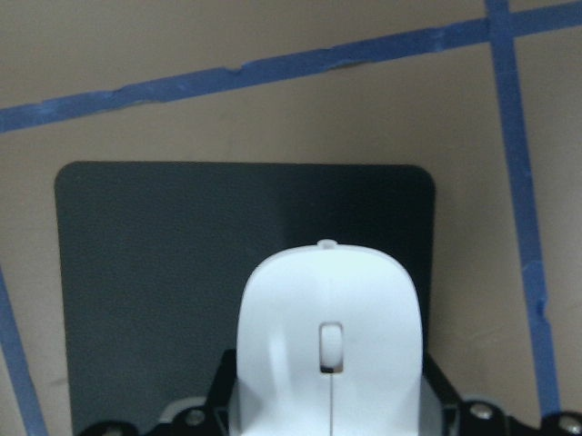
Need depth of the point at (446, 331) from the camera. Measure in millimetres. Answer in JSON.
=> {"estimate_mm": 191}
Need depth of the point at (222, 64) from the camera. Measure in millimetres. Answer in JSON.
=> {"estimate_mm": 177}
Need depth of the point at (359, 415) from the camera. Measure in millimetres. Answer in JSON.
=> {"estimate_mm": 126}
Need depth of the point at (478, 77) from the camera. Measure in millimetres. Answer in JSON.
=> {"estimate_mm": 177}
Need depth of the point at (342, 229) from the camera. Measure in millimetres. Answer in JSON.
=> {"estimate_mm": 184}
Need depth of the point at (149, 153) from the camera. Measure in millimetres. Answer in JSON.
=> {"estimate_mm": 181}
